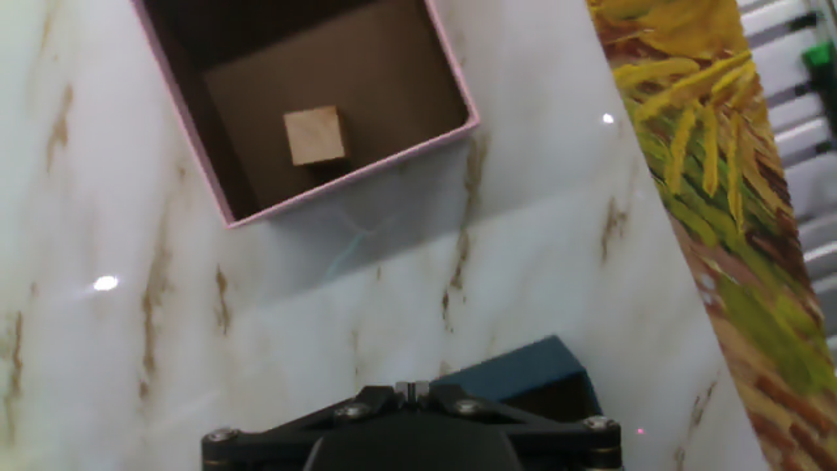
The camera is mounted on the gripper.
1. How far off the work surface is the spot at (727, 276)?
It's 0.0 centimetres up.
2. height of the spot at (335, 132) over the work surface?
Its height is 3.3 centimetres.
